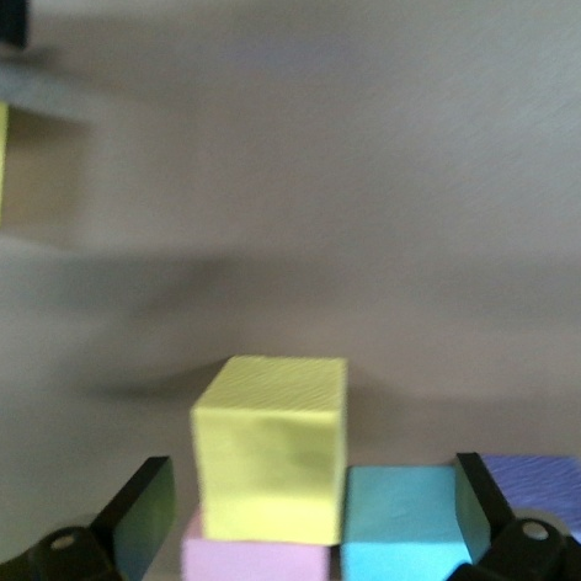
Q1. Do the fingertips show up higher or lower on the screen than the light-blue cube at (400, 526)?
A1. Higher.

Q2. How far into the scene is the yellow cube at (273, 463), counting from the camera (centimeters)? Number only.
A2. 20.1

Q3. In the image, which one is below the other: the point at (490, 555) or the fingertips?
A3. The point at (490, 555).

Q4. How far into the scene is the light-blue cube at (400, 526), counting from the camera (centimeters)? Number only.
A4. 21.7

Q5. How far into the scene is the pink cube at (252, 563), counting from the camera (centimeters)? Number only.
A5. 21.3

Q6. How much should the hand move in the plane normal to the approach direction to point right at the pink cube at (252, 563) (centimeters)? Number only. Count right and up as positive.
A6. [-3.1, -7.0]

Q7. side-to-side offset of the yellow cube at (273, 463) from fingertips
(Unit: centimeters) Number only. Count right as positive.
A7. -2.0

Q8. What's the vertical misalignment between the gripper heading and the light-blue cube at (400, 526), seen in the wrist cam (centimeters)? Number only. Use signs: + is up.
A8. -5.6

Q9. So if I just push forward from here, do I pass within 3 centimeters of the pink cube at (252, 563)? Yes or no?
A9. No.

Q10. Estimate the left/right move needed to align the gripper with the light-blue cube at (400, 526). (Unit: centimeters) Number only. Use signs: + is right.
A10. 3.6

